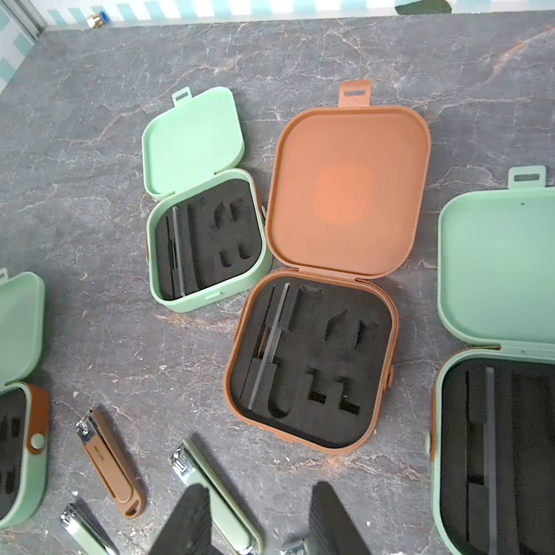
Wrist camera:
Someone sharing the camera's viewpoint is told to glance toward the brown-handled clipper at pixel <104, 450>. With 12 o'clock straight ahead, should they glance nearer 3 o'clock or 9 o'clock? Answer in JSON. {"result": "9 o'clock"}
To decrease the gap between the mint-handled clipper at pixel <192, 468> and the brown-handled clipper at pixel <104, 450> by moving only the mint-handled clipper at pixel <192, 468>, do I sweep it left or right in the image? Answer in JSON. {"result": "left"}
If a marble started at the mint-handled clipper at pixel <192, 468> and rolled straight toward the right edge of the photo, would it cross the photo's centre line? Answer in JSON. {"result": "yes"}
